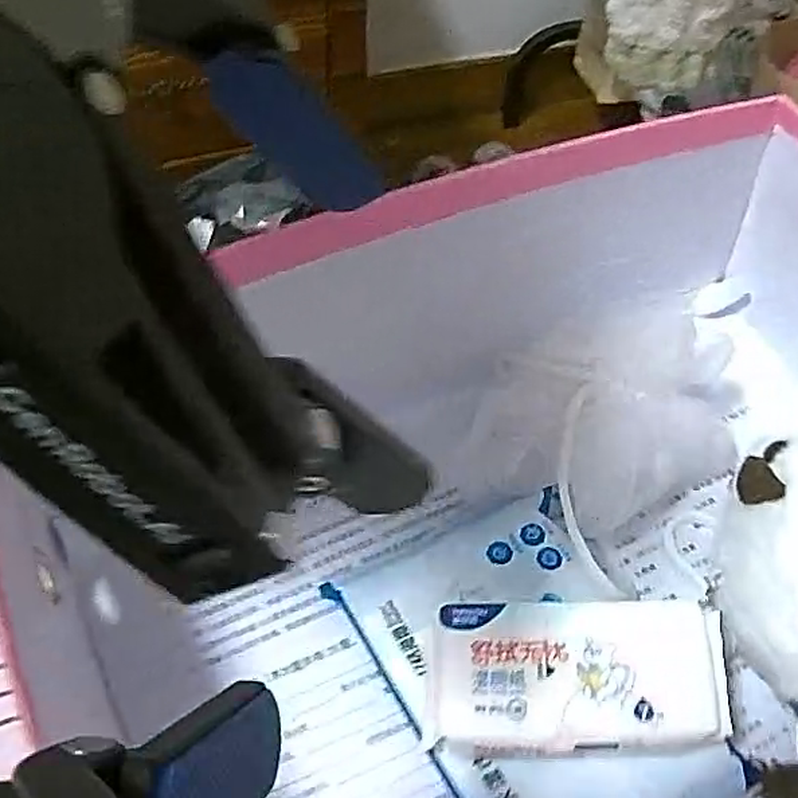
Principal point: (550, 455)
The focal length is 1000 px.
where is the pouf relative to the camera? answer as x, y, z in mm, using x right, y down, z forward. (27, -31, 322)
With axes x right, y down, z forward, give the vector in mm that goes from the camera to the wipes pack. (10, 57, 273)
